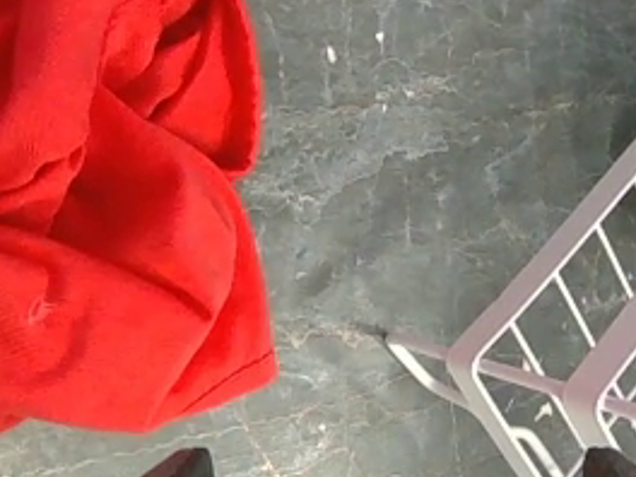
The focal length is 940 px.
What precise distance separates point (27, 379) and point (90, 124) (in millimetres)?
65

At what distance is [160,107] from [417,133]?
10.7 centimetres

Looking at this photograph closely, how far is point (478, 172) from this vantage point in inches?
14.40

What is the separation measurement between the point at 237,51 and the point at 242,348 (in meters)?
0.088

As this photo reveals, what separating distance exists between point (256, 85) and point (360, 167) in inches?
2.39

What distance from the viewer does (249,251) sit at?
296mm

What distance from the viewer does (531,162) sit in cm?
38.1

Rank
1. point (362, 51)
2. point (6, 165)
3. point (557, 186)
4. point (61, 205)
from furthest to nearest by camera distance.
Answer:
1. point (557, 186)
2. point (362, 51)
3. point (61, 205)
4. point (6, 165)

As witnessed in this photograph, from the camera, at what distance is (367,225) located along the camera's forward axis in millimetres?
341

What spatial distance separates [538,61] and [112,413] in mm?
220

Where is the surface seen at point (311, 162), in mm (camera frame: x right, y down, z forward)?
(-1, -25, 326)

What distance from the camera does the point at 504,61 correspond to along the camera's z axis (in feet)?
1.204

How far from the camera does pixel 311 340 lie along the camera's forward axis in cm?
33.4

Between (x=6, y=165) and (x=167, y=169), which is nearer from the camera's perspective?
(x=6, y=165)

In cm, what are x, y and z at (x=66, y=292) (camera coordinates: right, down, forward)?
(-6.2, 1.4, 24.0)

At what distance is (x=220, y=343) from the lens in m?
0.289

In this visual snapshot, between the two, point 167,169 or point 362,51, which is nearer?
point 167,169

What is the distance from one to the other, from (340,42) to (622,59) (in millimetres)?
145

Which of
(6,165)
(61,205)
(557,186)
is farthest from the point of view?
(557,186)

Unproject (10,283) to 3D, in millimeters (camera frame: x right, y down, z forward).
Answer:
(-73, 11, 234)

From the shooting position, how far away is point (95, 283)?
0.243m

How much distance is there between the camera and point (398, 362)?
1.167 feet
